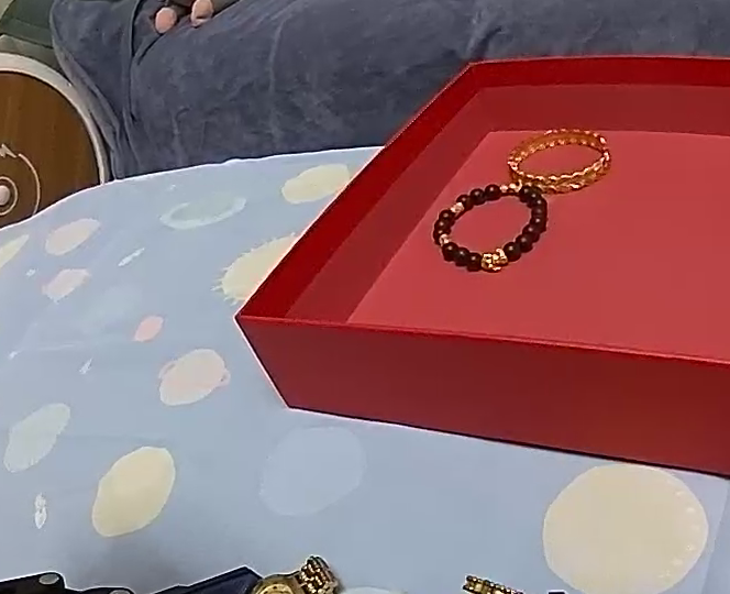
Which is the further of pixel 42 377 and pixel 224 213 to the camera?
pixel 224 213

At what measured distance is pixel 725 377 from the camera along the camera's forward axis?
15.9 cm

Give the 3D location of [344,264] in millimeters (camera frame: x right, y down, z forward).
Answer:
(-9, -15, 305)

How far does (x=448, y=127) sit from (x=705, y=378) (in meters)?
0.249

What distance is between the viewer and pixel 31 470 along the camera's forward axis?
0.311 metres

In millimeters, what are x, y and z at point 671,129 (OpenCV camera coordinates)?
(169, -103, 354)

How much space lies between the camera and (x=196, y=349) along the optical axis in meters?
0.335

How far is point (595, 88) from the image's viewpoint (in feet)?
1.199

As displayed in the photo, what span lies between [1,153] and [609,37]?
0.980 metres

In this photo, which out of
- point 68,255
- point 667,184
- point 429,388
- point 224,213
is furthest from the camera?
point 68,255

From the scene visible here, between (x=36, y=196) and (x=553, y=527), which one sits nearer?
(x=553, y=527)

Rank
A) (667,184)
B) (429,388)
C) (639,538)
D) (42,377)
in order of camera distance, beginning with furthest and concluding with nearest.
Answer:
(42,377)
(667,184)
(429,388)
(639,538)

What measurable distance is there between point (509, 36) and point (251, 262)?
576mm

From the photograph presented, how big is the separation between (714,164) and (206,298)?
281 millimetres

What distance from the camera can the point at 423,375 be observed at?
220 millimetres

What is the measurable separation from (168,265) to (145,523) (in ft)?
0.659

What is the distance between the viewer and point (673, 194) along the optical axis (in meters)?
0.309

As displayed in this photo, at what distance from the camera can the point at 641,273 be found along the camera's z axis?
0.889 feet

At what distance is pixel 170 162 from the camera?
4.003 feet

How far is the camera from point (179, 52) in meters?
1.119

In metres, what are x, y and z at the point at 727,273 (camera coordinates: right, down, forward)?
(0.149, -0.015, 0.254)

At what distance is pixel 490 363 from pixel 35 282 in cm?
39.6

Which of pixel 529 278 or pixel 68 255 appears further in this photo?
pixel 68 255
